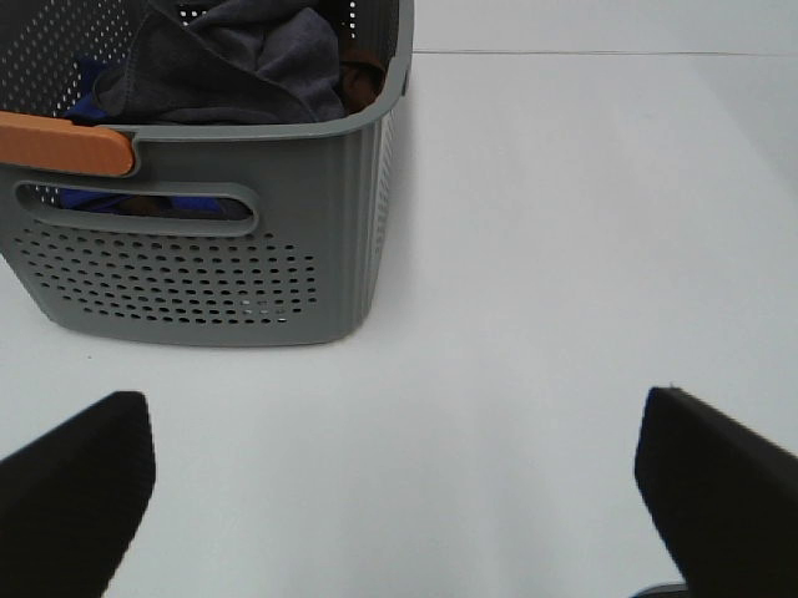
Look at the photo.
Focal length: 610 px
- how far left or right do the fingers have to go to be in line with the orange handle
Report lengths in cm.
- Something like 14.9 centimetres to the left.
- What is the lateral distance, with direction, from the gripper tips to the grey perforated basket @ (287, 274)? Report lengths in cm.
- 6.1 centimetres to the left, more or less.
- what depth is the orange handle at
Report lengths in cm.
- That's 27.4 centimetres.
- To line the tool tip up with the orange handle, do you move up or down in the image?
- Up in the wrist-cam view.
